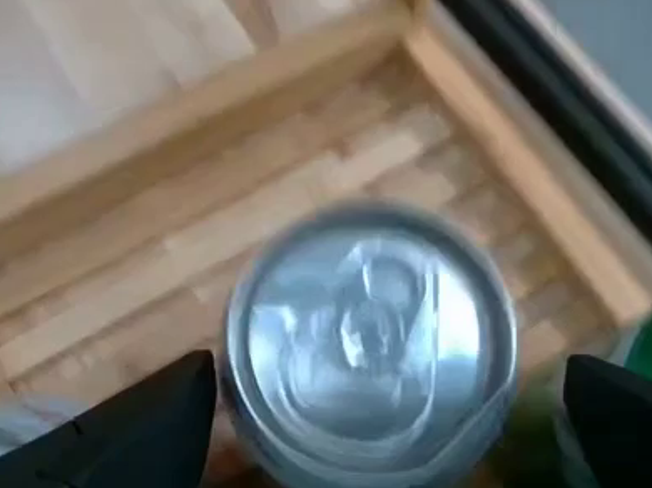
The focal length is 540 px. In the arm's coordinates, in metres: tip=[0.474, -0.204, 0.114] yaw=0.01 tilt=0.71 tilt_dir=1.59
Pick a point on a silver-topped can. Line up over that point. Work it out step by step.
Silver-topped can: pixel (368, 356)
Spot straight below the gripper: (405, 372)
Offset right in the image ~ -0.008 m
Offset up in the image ~ 0.002 m
Image right, in the arm's axes = (cos(yaw), sin(yaw)) = (cos(0.01), sin(0.01)) = (1.000, 0.010)
Image up, in the arm's axes = (-sin(yaw), cos(yaw)) = (-0.010, 1.000)
Move = offset right * image right + offset up * image up = -0.008 * (1.000, 0.010) + 0.002 * (-0.010, 1.000) = (-0.008, 0.002) m
Target = tip + move = (0.474, -0.204) + (-0.008, 0.002) = (0.466, -0.202) m
Distance to move = sqrt((-0.008)**2 + 0.002**2) = 0.008 m
Lined up already (within 0.02 m)? 0.008 < 0.02, so yes
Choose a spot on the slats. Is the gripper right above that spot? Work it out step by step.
Slats: pixel (226, 198)
Spot straight below the gripper: (405, 372)
Offset right in the image ~ -0.067 m
Offset up in the image ~ 0.097 m
Image right, in the arm's axes = (cos(yaw), sin(yaw)) = (cos(0.01), sin(0.01)) = (1.000, 0.010)
Image up, in the arm's axes = (-sin(yaw), cos(yaw)) = (-0.010, 1.000)
Move = offset right * image right + offset up * image up = -0.067 * (1.000, 0.010) + 0.097 * (-0.010, 1.000) = (-0.068, 0.096) m
Target = tip + move = (0.474, -0.204) + (-0.068, 0.096) = (0.406, -0.108) m
Distance to move = sqrt((-0.068)**2 + 0.096**2) = 0.118 m
Lined up (within 0.02 m)? 0.118 >= 0.02, so no
